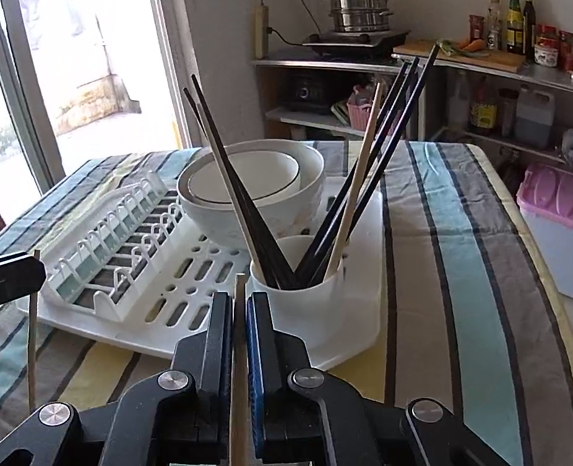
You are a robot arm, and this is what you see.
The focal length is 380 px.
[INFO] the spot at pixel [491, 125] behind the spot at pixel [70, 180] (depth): 2.3 feet
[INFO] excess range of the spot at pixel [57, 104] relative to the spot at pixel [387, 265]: 7.3 feet
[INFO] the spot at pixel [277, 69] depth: 5.3 feet
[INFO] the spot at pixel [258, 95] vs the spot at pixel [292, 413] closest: the spot at pixel [292, 413]
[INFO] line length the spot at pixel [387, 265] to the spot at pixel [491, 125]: 4.2 feet
